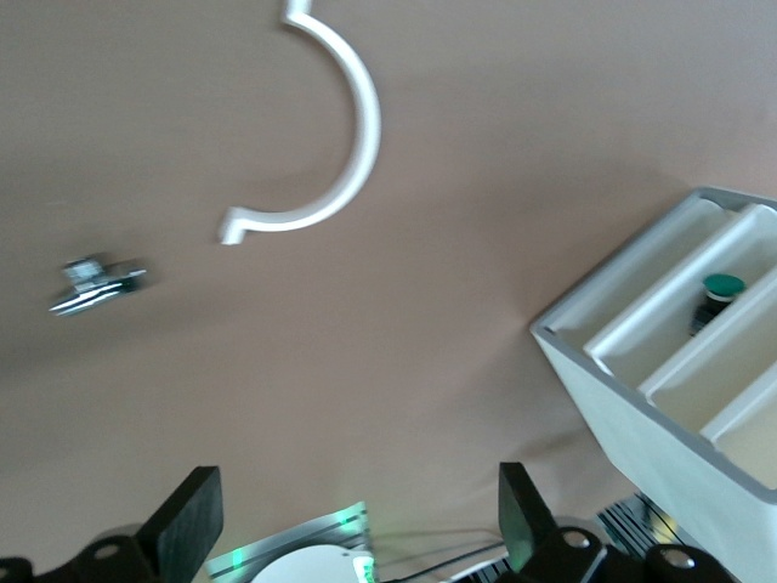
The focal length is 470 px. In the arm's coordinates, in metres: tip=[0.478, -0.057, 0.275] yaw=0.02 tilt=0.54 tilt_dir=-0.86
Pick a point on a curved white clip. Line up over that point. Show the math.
Curved white clip: at (240, 219)
Going straight down, the gripper lands at: (260, 233)
Offset right in the image ≈ -0.013 m
Offset up in the image ≈ 0.012 m
Image right, in the arm's axes = (cos(yaw), sin(yaw)) = (cos(0.02), sin(0.02)) = (1.000, 0.020)
Image up, in the arm's axes = (-sin(yaw), cos(yaw)) = (-0.020, 1.000)
Move = offset right × image right + offset up × image up = -0.013 × (1.000, 0.020) + 0.012 × (-0.020, 1.000) = (-0.013, 0.012) m
Goal = tip + move = (0.478, -0.057) + (-0.013, 0.012) = (0.465, -0.045) m
Length of the move = √((-0.013)² + 0.012²) = 0.018 m
Already lined up (within 0.02 m)? 0.018 < 0.02, so yes
